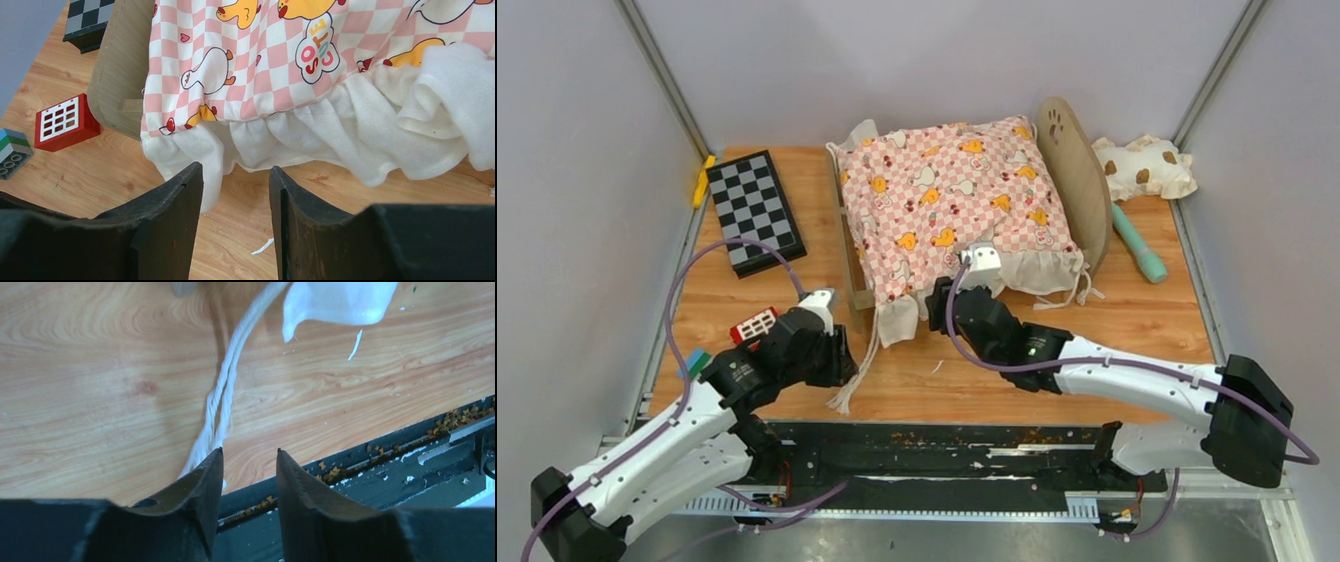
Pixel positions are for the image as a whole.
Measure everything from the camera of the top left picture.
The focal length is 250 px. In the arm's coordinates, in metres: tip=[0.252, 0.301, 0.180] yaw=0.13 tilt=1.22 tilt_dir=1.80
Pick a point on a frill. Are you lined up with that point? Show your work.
Frill: pixel (326, 140)
Where the gripper would land if it went straight down: (278, 196)
Gap right in the image ≈ 0.056 m
Gap up in the image ≈ 0.028 m
Image right, in the arm's axes = (cos(yaw), sin(yaw)) = (cos(0.13), sin(0.13)) = (0.992, 0.130)
Image up, in the arm's axes = (-sin(yaw), cos(yaw)) = (-0.130, 0.992)
Move = gap right × image right + gap up × image up = 0.056 × (0.992, 0.130) + 0.028 × (-0.130, 0.992) = (0.052, 0.035) m
New position = tip + move = (0.252, 0.301) + (0.052, 0.035) = (0.304, 0.336) m
Length of the move = √(0.052² + 0.035²) = 0.063 m
Lined up (within 0.02 m)? 0.063 ≥ 0.02, so no
